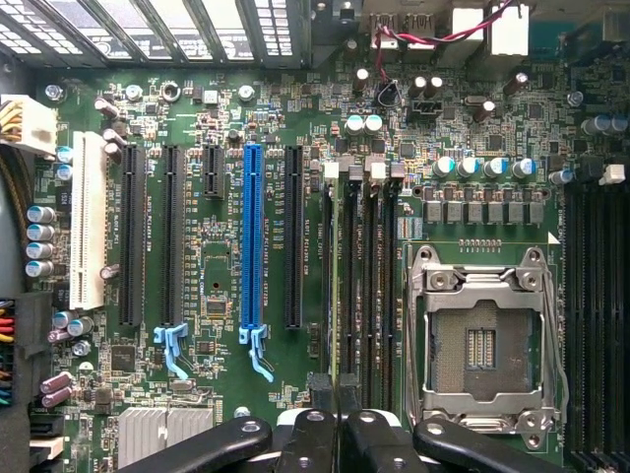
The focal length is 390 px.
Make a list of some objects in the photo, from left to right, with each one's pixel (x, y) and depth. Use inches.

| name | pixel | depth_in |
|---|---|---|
| white power connector | [38, 122] | 7.3 |
| silver metal heatsink | [143, 433] | 7.4 |
| green computer motherboard | [356, 192] | 7.6 |
| red and black wire | [495, 16] | 6.5 |

